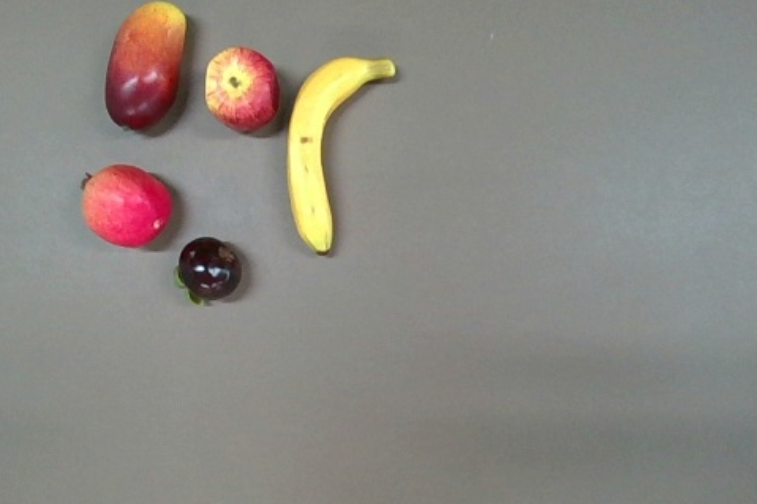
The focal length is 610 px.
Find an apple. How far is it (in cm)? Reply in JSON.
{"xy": [242, 86], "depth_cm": 54.5}
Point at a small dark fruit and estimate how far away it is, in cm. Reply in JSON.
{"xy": [207, 272], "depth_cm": 57.8}
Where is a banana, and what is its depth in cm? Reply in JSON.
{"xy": [337, 78], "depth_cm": 56.6}
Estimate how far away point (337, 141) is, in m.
0.604
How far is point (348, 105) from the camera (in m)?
0.601
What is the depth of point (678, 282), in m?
0.593
